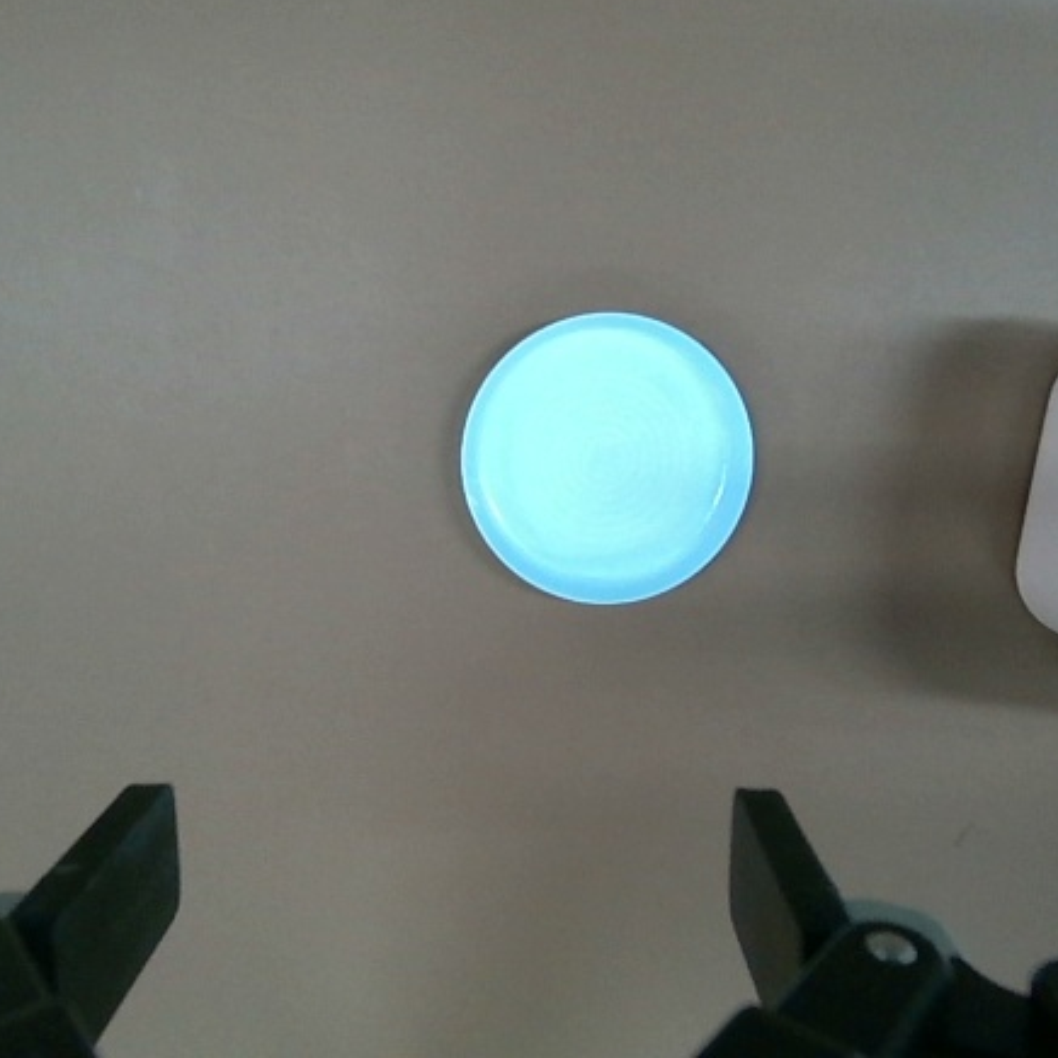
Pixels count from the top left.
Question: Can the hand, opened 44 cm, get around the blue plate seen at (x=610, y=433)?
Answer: yes

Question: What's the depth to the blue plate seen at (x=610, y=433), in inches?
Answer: About 24.0 in.

